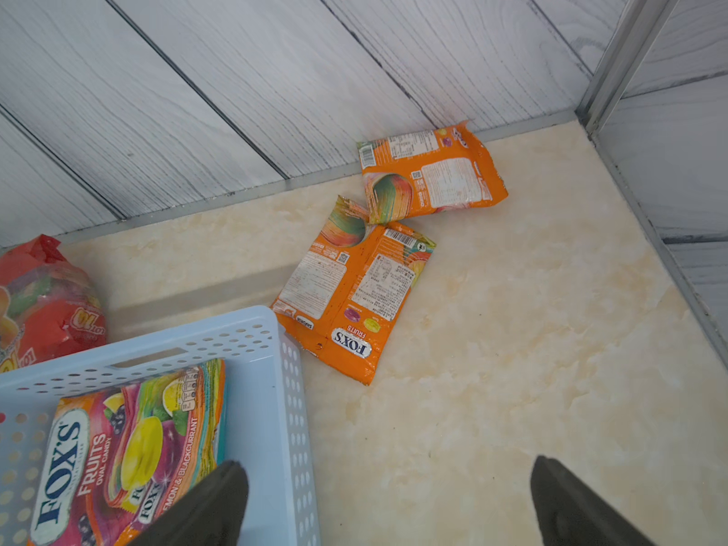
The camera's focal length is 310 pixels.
Prompt: Which direction, right or left, would a robot push the red bag at (30, 310) to get it to the basket at (243, 336)?
Response: right

Prompt: In the camera view, which way is the red bag at (30, 310) from the orange bag at (337, 305): left or right?
Response: left

